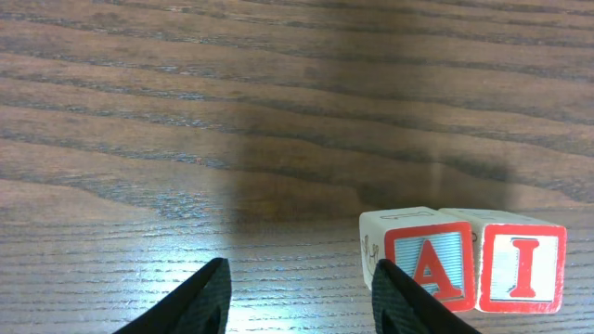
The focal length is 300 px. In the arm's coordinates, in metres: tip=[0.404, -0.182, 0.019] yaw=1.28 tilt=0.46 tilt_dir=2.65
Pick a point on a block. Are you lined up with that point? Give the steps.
Block: at (418, 237)
Going straight down, the gripper lands at: (290, 249)
Gap right in the image ≈ 0.038 m
Gap up in the image ≈ 0.012 m
Image right, in the arm's axes = (cos(yaw), sin(yaw)) = (cos(1.28), sin(1.28)) = (0.287, 0.958)
Image up, in the arm's axes = (-sin(yaw), cos(yaw)) = (-0.958, 0.287)
Move = gap right * image right + gap up * image up = 0.038 * (0.287, 0.958) + 0.012 * (-0.958, 0.287) = (-0.001, 0.040) m
Goal = tip + move = (0.404, -0.182) + (-0.001, 0.040) = (0.403, -0.142) m
Distance to move = sqrt((-0.001)^2 + 0.040^2) = 0.040 m
Lined up (within 0.02 m)? 0.040 >= 0.02, so no
